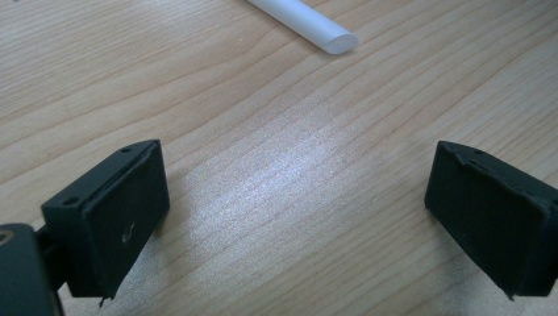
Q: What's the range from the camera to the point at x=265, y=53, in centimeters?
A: About 12.5 cm.
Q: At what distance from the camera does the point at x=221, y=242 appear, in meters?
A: It's 0.094 m away.
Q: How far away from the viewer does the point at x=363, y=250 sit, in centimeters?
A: That's 9.3 cm.
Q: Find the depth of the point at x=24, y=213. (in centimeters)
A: Close to 9.6 cm.
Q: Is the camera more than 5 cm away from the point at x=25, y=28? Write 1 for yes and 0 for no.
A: 1
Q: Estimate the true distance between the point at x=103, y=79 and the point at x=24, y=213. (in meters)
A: Approximately 0.058 m.
